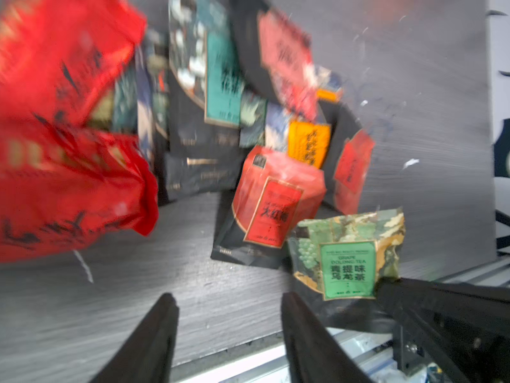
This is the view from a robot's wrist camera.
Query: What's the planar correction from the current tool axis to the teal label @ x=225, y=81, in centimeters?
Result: The alignment correction needed for the teal label @ x=225, y=81 in the gripper frame is 0.1 centimeters right and 8.2 centimeters up.
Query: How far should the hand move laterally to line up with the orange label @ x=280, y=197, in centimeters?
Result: The off-center distance of the orange label @ x=280, y=197 from the gripper centerline is 4.3 centimeters right.
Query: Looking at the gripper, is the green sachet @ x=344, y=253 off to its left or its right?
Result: To center on the green sachet @ x=344, y=253, the arm must translate right.
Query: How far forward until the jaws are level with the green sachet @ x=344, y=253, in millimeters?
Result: In the pointing direction, the distance still to close between the jaws and the green sachet @ x=344, y=253 is 48 millimeters.
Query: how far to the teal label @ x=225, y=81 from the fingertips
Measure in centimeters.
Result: From the end effector fingertips to the teal label @ x=225, y=81 it is 11.5 centimeters.
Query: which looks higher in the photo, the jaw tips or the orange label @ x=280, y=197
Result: The orange label @ x=280, y=197 is higher in the photo.
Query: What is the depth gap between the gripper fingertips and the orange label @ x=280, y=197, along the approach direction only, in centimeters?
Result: Ignoring sideways offset, the orange label @ x=280, y=197 is ahead of the fingertips along the tool axis by 7.9 centimeters.
